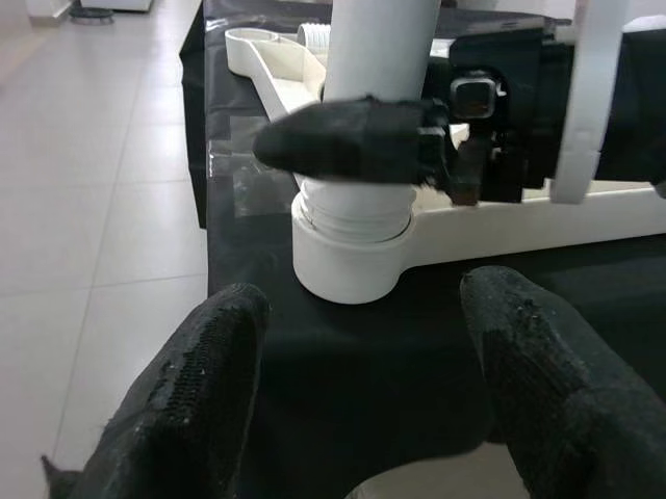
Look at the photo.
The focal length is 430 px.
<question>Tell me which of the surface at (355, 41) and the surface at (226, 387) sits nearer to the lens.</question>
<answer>The surface at (226, 387)</answer>
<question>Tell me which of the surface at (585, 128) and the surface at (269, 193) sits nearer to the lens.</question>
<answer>The surface at (585, 128)</answer>
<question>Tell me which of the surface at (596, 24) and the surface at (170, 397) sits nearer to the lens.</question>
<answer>The surface at (170, 397)</answer>
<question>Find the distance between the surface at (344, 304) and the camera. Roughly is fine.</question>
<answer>0.22 m</answer>
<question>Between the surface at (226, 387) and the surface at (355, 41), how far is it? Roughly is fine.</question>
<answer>0.12 m</answer>
